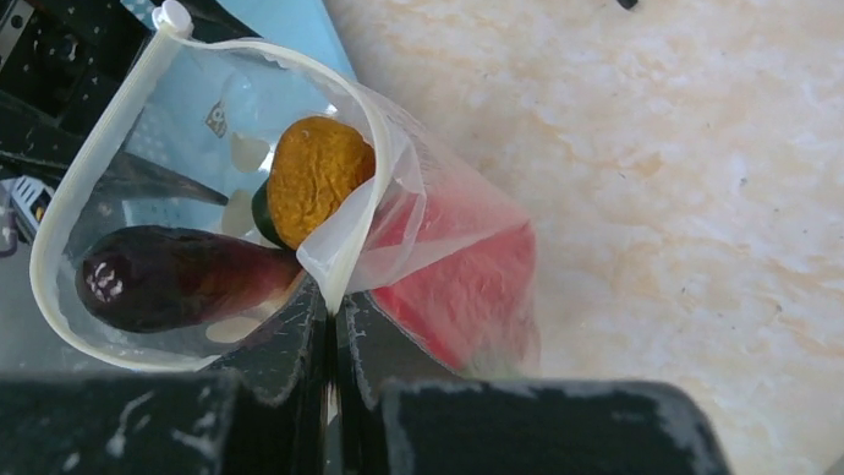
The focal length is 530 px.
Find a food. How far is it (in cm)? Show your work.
Pixel: (165, 278)
Edges: (188, 229), (188, 325)
Size in pixels = 325 - 229 = 96 px
Physical size ~ 3.9 cm
Depth = focal length * physical size / size in pixels = 530 * 3.9 / 96 = 21.5 cm
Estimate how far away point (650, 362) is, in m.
0.348
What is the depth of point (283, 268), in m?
0.261
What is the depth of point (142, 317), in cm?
19.6
